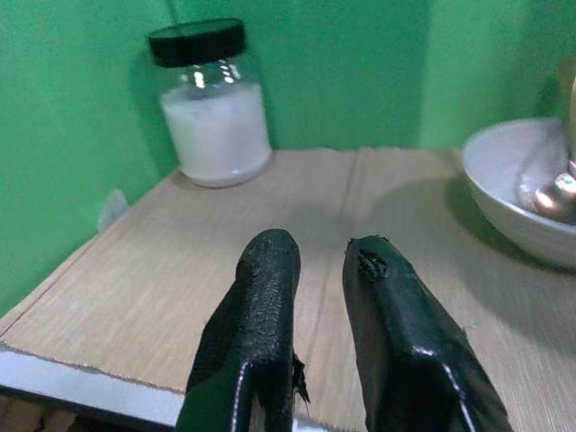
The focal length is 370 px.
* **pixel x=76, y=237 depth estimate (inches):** 13
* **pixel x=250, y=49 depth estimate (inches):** 16
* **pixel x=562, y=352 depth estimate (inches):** 8
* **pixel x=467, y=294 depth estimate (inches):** 10
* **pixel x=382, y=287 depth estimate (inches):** 3
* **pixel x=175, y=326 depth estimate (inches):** 10
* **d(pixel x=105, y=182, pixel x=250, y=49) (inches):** 8
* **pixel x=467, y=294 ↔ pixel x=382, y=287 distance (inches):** 8
